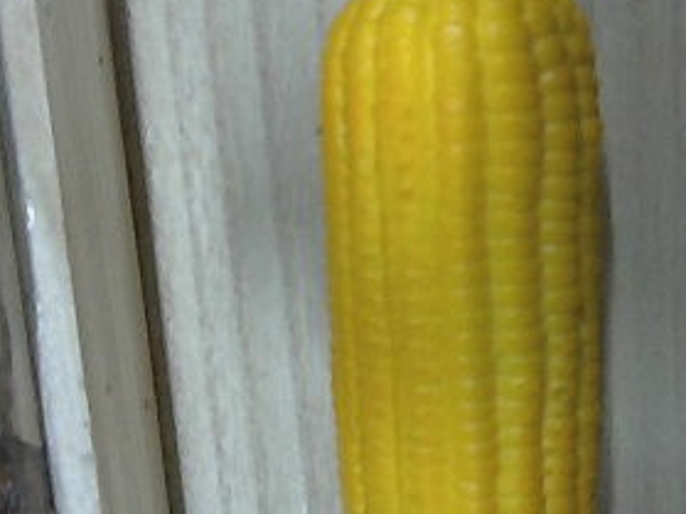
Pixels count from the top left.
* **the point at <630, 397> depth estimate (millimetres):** 238
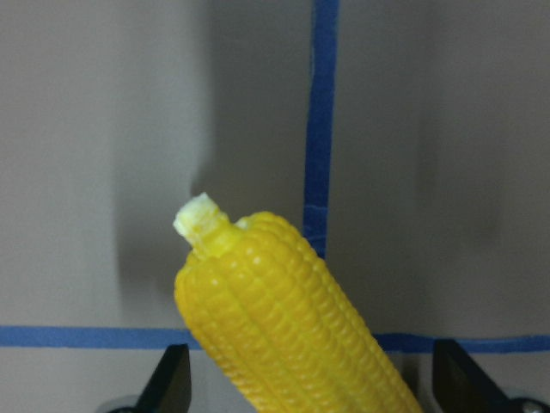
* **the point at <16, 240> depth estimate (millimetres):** 161
